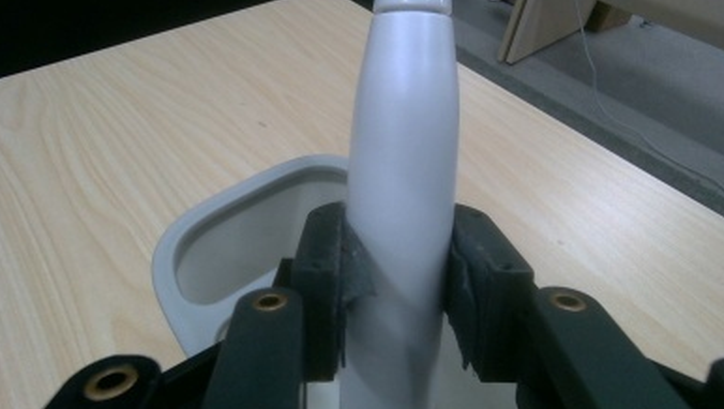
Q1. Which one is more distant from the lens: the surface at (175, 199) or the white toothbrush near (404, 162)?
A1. the surface at (175, 199)

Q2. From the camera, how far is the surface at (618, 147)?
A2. 125.4 cm

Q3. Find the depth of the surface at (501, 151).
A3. 31.8 cm

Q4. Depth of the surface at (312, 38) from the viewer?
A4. 41.1 cm

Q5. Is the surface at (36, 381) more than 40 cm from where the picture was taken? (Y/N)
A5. N

